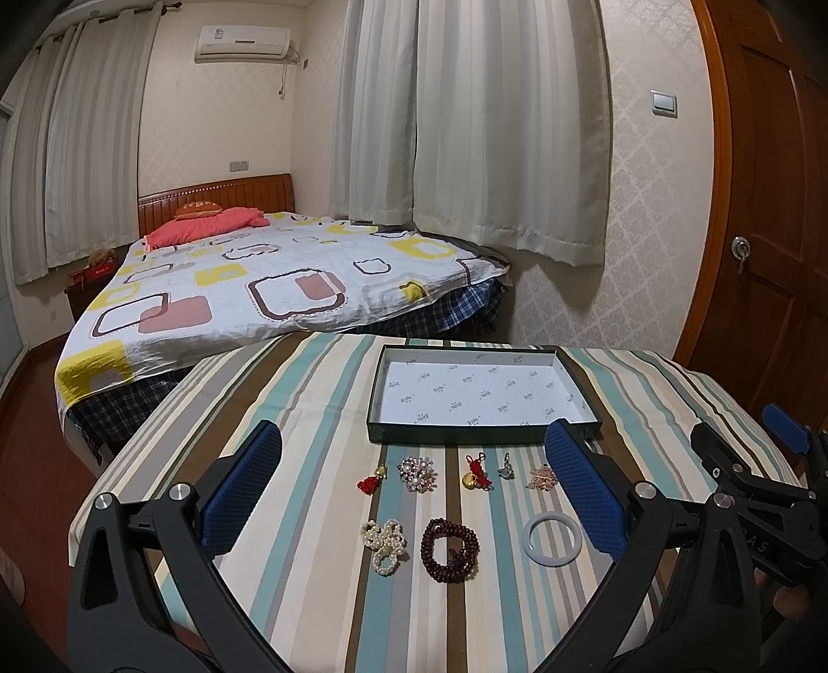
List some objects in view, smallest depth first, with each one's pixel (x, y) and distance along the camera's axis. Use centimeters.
- bed: [298, 567], 23.5 cm
- dark red bead bracelet: [460, 564], 24.7 cm
- white jade bangle: [533, 554], 25.3 cm
- pearl bracelet: [387, 541], 26.3 cm
- green rectangular box: [420, 395], 50.4 cm
- bed: [165, 310], 61.9 cm
- grey curtain: [513, 148], 96.6 cm
- grey curtain: [375, 139], 140.4 cm
- red pillow: [174, 232], 160.1 cm
- red pillow: [197, 209], 175.5 cm

